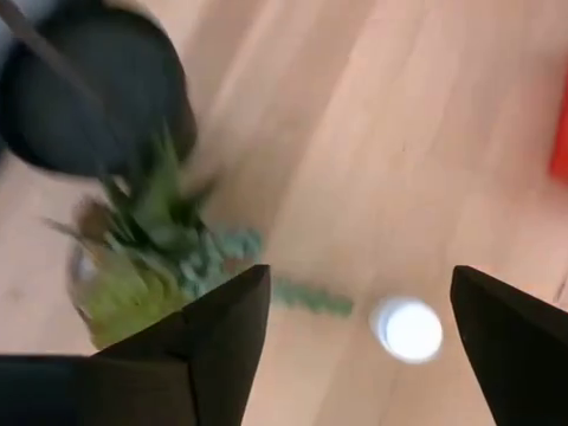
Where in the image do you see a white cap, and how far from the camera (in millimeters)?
[408, 329], 238 millimeters

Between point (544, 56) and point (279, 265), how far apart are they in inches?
12.01

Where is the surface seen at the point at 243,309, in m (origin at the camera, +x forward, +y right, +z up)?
(0.083, -0.009, -0.021)

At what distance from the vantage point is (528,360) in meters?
0.066

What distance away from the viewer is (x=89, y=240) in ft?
0.748

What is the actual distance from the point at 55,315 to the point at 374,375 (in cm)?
26.5

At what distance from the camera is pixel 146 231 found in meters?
0.231

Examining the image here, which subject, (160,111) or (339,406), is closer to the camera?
(160,111)

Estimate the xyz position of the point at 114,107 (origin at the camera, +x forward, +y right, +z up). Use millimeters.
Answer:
(258, -110, 69)

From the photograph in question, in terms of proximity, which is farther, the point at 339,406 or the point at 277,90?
the point at 277,90

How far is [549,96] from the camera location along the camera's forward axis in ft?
1.061

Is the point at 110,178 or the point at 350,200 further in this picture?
the point at 350,200

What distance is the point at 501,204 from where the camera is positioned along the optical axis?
1.028 feet

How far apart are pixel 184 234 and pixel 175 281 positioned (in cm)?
3.0

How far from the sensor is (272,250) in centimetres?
32.1

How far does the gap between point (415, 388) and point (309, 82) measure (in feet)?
0.899

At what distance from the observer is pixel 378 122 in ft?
1.089

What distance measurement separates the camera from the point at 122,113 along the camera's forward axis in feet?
0.843
